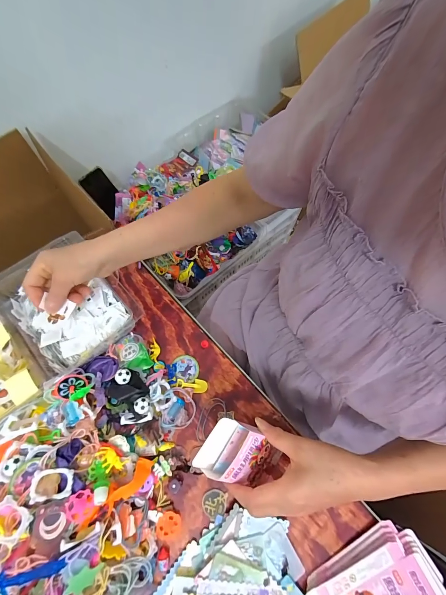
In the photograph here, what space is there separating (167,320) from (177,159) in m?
0.61

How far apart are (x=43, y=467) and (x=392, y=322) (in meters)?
0.41

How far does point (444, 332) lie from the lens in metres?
0.20

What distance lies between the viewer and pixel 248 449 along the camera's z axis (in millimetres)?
306

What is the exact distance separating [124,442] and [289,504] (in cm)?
21.8

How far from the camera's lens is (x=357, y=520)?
355 mm

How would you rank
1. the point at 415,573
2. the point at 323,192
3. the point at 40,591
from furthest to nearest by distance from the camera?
1. the point at 415,573
2. the point at 40,591
3. the point at 323,192

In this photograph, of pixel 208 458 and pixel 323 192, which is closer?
pixel 323 192

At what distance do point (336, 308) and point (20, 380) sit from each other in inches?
16.90

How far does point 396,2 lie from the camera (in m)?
0.17

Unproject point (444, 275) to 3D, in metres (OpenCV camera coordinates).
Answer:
(0.159, -0.016, 0.189)

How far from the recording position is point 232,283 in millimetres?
582

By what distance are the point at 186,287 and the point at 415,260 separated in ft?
1.91

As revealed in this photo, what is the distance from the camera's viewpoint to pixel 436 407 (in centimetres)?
22.0

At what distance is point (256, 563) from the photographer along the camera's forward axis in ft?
1.07

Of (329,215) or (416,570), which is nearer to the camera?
(329,215)

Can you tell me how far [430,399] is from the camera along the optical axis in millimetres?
218

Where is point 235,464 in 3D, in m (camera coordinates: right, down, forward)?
(0.014, 0.192, 0.303)

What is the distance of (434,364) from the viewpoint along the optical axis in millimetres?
212

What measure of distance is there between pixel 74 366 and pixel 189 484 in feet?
0.78

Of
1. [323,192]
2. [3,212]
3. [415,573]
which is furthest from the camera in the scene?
[3,212]

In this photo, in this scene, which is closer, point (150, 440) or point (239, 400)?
point (150, 440)

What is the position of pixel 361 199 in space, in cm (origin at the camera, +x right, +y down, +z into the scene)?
(10.7, -7.5, 20.3)
